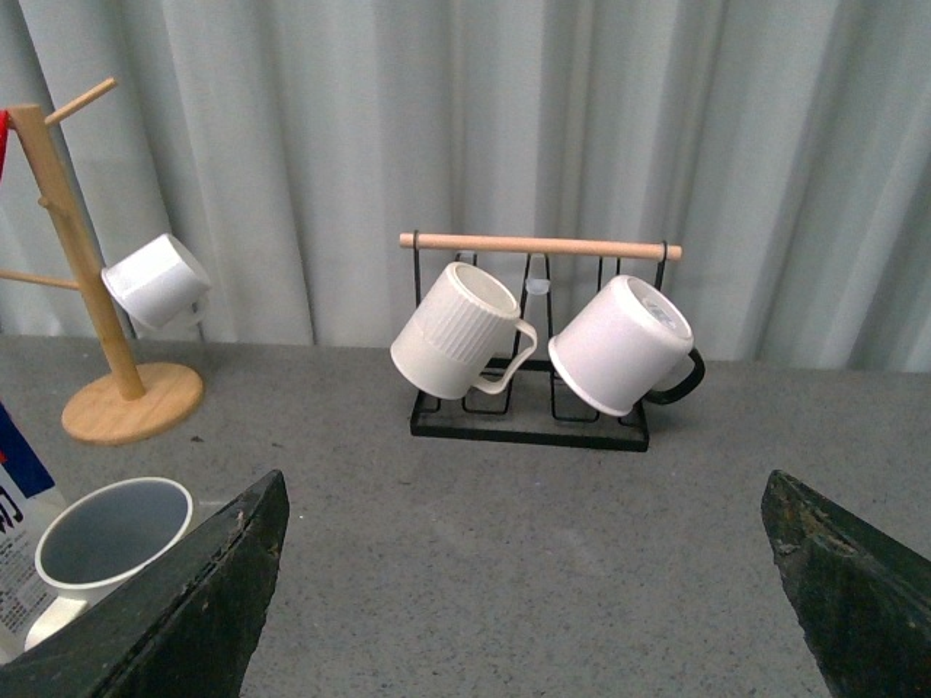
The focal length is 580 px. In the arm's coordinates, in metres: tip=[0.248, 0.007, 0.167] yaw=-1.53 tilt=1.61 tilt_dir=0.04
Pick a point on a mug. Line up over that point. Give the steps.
Mug: pixel (451, 338)
Spot straight below the gripper: below the picture
Gap right in the picture ~ -0.024 m
Gap up in the picture ~ 0.355 m
Picture right, in the arm's axes = (cos(yaw), sin(yaw)) = (cos(-1.53), sin(-1.53)) = (0.041, -0.999)
Picture up, in the arm's axes = (-sin(yaw), cos(yaw)) = (0.999, 0.041)
Move = gap right * picture right + gap up * picture up = -0.024 * (0.041, -0.999) + 0.355 * (0.999, 0.041) = (0.354, 0.039) m
New position = tip + move = (0.248, 0.007) + (0.354, 0.039) = (0.602, 0.046) m
Length of the move = sqrt(0.354**2 + 0.039**2) = 0.356 m
Already lined up (within 0.02 m)? 0.356 >= 0.02, so no
